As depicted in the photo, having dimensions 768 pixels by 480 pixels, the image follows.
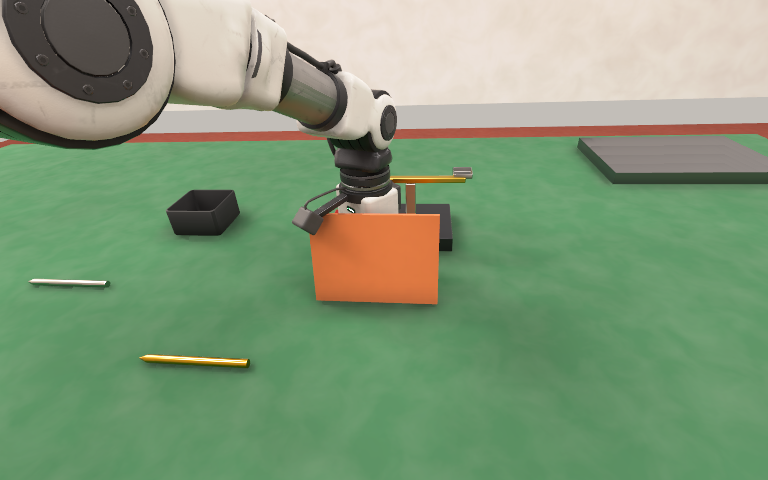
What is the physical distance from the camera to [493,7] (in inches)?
169.35

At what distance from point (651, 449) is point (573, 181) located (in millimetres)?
588

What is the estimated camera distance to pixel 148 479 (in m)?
0.34

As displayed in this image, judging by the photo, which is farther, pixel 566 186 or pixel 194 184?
pixel 194 184

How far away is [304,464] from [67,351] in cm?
34.2

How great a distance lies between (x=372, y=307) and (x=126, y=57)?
388 millimetres

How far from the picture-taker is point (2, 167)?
106.1 centimetres

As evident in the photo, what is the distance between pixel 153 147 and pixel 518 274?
1.11 meters

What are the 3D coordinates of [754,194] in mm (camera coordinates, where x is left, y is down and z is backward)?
(-693, -85, -728)

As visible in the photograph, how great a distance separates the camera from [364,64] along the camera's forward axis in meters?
4.75

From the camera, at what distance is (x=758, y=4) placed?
13.294 feet

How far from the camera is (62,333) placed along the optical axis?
495mm

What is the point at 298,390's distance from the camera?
405mm

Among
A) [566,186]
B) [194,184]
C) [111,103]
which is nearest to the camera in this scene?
[111,103]

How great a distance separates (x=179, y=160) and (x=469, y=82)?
171.72 inches

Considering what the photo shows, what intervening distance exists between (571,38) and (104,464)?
528.6 centimetres

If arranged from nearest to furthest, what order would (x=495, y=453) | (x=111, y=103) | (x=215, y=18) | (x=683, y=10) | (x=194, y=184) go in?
(x=111, y=103) < (x=215, y=18) < (x=495, y=453) < (x=194, y=184) < (x=683, y=10)

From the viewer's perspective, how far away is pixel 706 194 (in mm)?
737

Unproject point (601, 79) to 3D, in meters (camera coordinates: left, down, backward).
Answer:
(-2.553, -1.884, -4.569)

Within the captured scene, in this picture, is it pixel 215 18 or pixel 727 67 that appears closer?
pixel 215 18

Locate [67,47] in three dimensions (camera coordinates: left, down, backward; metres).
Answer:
(0.127, -0.077, -0.156)

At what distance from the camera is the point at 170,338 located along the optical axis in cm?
47.8

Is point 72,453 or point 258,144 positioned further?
point 258,144
